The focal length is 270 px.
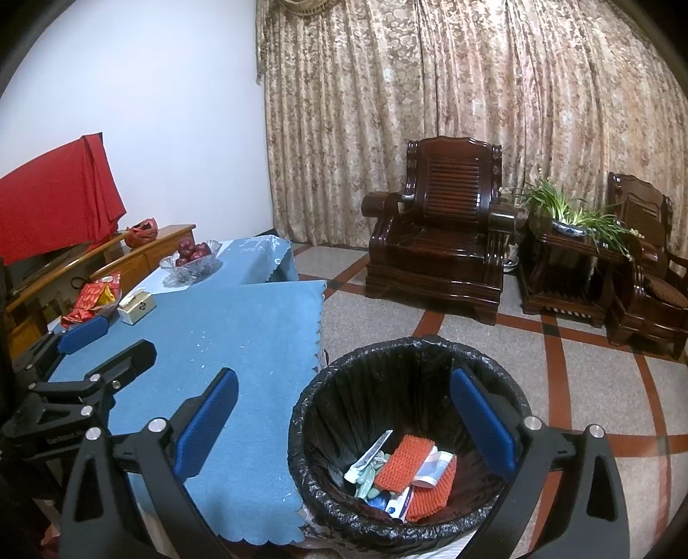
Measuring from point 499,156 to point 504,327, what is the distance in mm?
1120

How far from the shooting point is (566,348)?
3.288ft

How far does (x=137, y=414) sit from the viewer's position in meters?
0.344

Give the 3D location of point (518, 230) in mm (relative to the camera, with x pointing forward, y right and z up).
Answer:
(1597, 1280, 460)

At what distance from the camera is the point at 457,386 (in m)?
0.110

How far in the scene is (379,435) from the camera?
0.491 meters

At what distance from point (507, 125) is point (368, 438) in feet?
6.810

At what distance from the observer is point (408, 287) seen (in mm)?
1471

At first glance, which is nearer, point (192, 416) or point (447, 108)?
point (192, 416)

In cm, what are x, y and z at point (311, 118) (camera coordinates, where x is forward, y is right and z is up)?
(208.8, -30.6, 165.4)

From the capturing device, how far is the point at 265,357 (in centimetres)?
49.3

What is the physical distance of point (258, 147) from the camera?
7.785 feet

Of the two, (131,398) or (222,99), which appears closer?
(131,398)

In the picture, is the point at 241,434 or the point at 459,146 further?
the point at 459,146

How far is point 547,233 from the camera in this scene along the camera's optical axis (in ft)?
3.697

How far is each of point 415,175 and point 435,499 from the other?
6.171 feet

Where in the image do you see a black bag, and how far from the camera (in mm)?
(327,413), 388 mm

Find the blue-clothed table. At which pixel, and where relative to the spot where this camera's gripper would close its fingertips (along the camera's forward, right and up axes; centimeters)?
(241, 327), offset (46.0, -24.5, -4.3)

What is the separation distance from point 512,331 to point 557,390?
453mm
